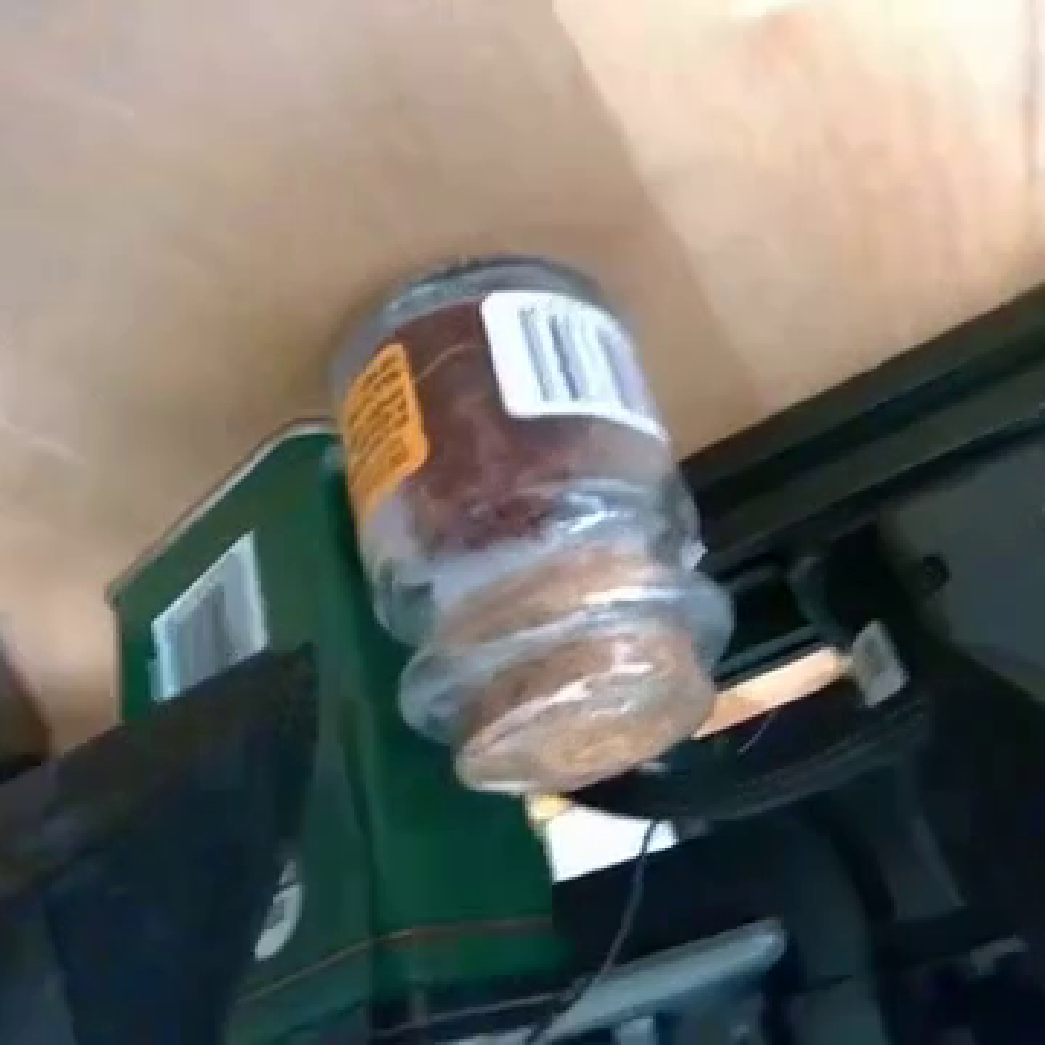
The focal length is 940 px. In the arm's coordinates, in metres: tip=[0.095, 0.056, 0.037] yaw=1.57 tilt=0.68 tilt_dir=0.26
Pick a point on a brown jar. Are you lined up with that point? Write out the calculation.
Brown jar: pixel (526, 523)
Spot straight below the gripper: (638, 683)
Offset right in the picture: about -0.010 m
Offset up in the picture: about 0.016 m
Picture right, in the arm's axes = (cos(yaw), sin(yaw)) = (cos(1.57), sin(1.57)) = (0.001, 1.000)
Picture up, in the arm's axes = (-sin(yaw), cos(yaw)) = (-1.000, 0.001)
Move = offset right * picture right + offset up * picture up = -0.010 * (0.001, 1.000) + 0.016 * (-1.000, 0.001) = (-0.016, -0.010) m
Target = tip + move = (0.095, 0.056) + (-0.016, -0.010) = (0.079, 0.046) m
Distance to move = sqrt((-0.016)^2 + (-0.010)^2) = 0.019 m
Lined up (within 0.02 m)? 0.019 < 0.02, so yes
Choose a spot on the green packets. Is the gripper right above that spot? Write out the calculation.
Green packets: pixel (393, 828)
Spot straight below the gripper: (638, 683)
Offset right in the picture: about -0.030 m
Offset up in the picture: about -0.009 m
Picture right, in the arm's axes = (cos(yaw), sin(yaw)) = (cos(1.57), sin(1.57)) = (0.001, 1.000)
Picture up, in the arm's axes = (-sin(yaw), cos(yaw)) = (-1.000, 0.001)
Move = offset right * picture right + offset up * picture up = -0.030 * (0.001, 1.000) + (-0.009) * (-1.000, 0.001) = (0.009, -0.030) m
Target = tip + move = (0.095, 0.056) + (0.009, -0.030) = (0.104, 0.026) m
Distance to move = sqrt(0.009^2 + (-0.030)^2) = 0.031 m
Lined up (within 0.02 m)? 0.031 >= 0.02, so no
